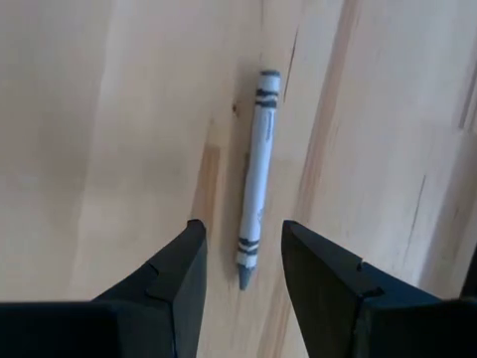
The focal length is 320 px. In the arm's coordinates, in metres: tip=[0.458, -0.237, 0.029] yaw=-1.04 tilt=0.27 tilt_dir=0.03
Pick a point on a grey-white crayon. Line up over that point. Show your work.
Grey-white crayon: pixel (255, 188)
Spot straight below the gripper: (233, 214)
Error right in the image ~ 0.008 m
Error up in the image ~ 0.012 m
Image right, in the arm's axes = (cos(yaw), sin(yaw)) = (cos(-1.04), sin(-1.04)) = (0.506, -0.862)
Image up, in the arm's axes = (-sin(yaw), cos(yaw)) = (0.862, 0.506)
Move = error right * image right + error up * image up = 0.008 * (0.506, -0.862) + 0.012 * (0.862, 0.506) = (0.014, -0.001) m
Target = tip + move = (0.458, -0.237) + (0.014, -0.001) = (0.472, -0.238) m
Distance to move = sqrt(0.014**2 + (-0.001)**2) = 0.014 m
Lined up to begin with (within 0.02 m)? 0.014 < 0.02, so yes
